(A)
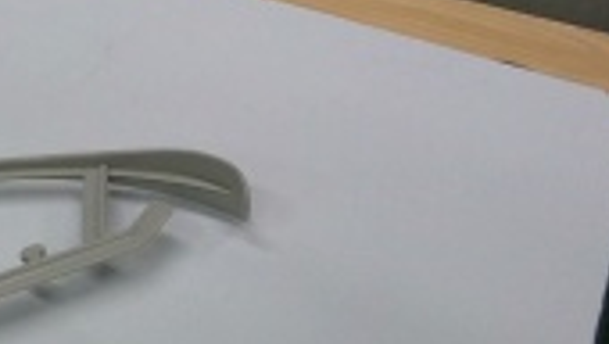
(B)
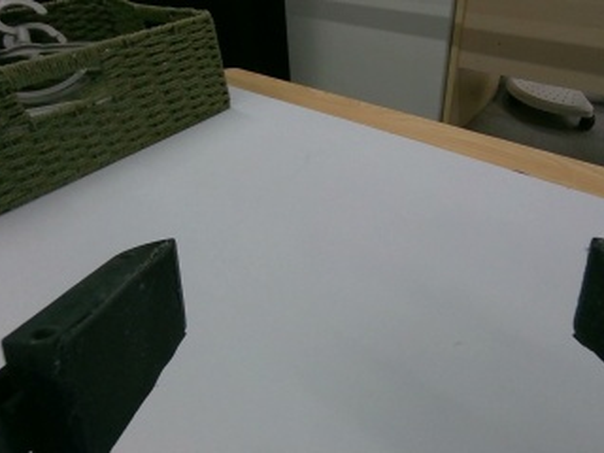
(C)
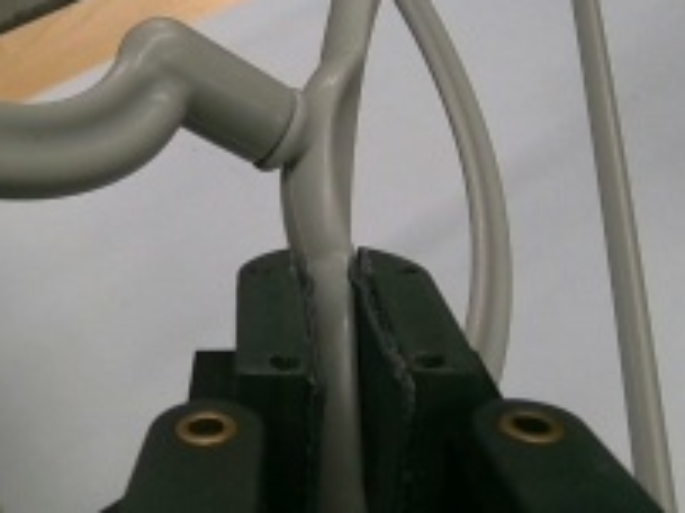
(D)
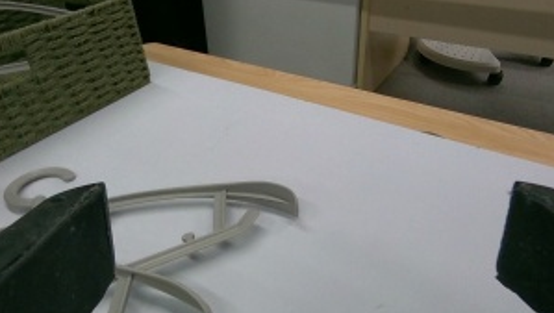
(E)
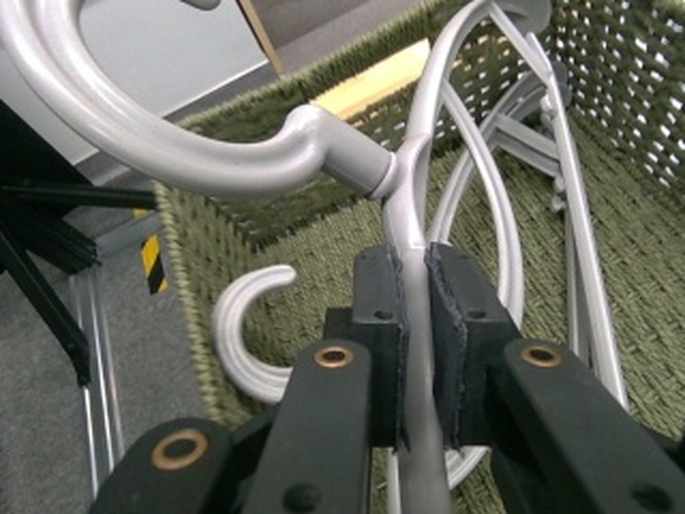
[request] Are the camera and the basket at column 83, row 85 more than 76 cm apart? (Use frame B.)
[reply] No.
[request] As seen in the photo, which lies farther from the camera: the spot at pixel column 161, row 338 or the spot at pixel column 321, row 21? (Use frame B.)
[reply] The spot at pixel column 321, row 21.
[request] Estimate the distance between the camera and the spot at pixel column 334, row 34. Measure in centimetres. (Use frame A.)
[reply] Roughly 45.5 cm.
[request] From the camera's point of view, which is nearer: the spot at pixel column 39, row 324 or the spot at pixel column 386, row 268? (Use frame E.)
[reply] The spot at pixel column 386, row 268.
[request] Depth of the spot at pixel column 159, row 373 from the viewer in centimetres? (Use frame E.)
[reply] Roughly 104.0 cm.
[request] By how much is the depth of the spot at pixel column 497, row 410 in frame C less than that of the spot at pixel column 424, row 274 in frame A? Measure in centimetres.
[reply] 24.3 cm.
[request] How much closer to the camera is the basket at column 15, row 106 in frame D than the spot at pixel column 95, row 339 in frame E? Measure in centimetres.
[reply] 71.2 cm.
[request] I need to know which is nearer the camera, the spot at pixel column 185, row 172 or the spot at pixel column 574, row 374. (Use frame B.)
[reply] The spot at pixel column 574, row 374.
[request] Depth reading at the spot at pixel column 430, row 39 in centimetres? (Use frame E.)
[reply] Roughly 26.6 cm.
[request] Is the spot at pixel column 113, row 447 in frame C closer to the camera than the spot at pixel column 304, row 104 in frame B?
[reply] Yes.
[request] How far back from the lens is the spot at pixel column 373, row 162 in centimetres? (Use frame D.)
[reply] Roughly 39.1 cm.
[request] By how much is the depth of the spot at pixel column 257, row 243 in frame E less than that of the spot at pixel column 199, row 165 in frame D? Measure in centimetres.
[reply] 6.5 cm.
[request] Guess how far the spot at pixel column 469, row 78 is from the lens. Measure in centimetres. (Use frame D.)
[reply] Roughly 177.6 cm.
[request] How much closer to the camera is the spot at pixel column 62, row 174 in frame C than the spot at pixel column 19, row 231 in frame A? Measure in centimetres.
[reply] 24.3 cm.
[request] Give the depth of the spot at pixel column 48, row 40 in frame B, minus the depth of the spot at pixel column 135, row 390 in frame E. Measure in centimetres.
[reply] -44.0 cm.
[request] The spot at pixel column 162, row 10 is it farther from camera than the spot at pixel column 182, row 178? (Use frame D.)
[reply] Yes.
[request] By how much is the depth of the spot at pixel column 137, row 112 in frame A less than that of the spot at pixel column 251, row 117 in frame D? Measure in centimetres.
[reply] 8.3 cm.
